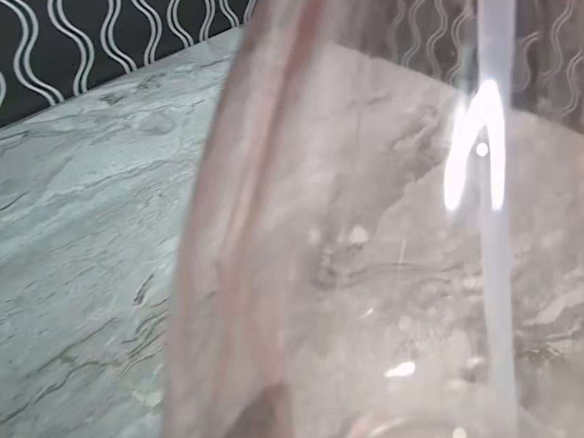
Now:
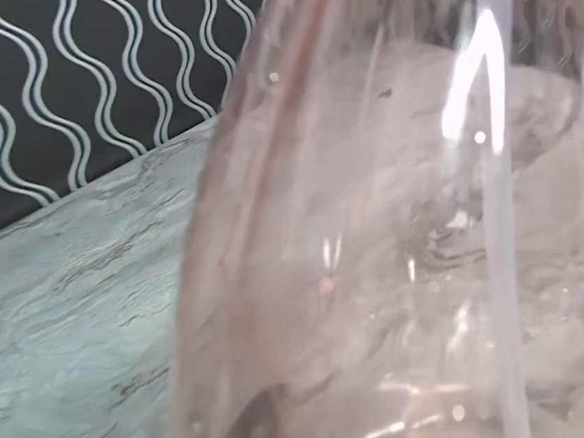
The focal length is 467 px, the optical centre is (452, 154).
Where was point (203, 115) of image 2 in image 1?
[48, 101]
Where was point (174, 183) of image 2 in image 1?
[12, 186]
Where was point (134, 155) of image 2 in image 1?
out of view
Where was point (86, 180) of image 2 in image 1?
out of view
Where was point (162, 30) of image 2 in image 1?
out of view
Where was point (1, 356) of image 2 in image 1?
out of view
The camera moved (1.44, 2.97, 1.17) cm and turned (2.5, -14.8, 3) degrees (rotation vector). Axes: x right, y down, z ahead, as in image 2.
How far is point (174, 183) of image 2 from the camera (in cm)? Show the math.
Match in image 1: (12, 186)
Lens distortion: small
With the camera's turn undone = (12, 186) rotated by (-2.5, 14.8, -3) degrees = (199, 216)
Parallax in y = 216 - 183 = 33 px
Pixels from centre = 216 - 154 = 62 px
Depth = (focal length * move down - pixels from centre * move ahead) / parallax = (467 * 2.97 - 62 * 1.17) / 33 = (1386.99 - 72.54) / 33 = 1314.45 / 33 = 39.8 cm
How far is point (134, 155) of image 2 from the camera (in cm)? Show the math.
Match in image 1: out of view, so can't triangulate
Estimated depth ~ 43.8 cm
